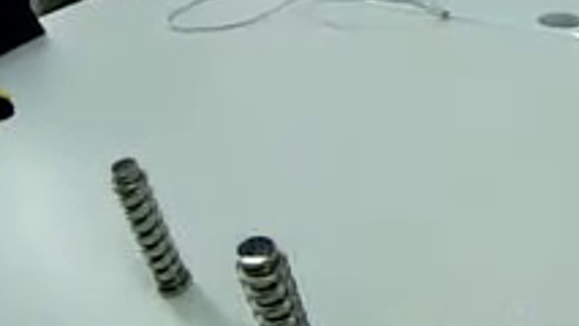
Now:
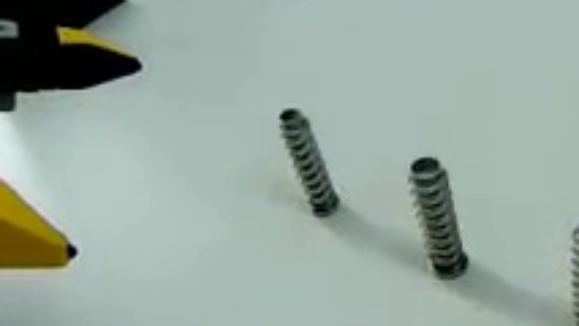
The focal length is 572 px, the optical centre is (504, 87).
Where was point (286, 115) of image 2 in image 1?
[121, 165]
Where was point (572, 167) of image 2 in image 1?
[482, 256]
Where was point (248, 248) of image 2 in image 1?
[82, 324]
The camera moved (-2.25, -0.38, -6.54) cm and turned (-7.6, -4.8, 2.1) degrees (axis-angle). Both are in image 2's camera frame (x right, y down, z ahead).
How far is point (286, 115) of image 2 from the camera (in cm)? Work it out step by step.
Same point in image 1: (121, 165)
Lens distortion: too large to triangulate
Depth ≈ 25.4 cm
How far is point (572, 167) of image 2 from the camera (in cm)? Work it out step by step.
Same point in image 1: (482, 256)
Lens distortion: small
Without the rotation = (482, 256) rotated by (7.6, 4.8, -2.1) degrees = (535, 176)
Parallax in x = 535 - 572 = -37 px
Pixels from centre = 535 - 504 = 31 px
Depth = (focal length × move right - pixels from centre × move ahead) / parallax = (572 × (-2.25) - 31 × (-6.54)) / (-37) = (-1287 - (-202.74)) / (-37) = -1084.26 / (-37) = 29.3 cm
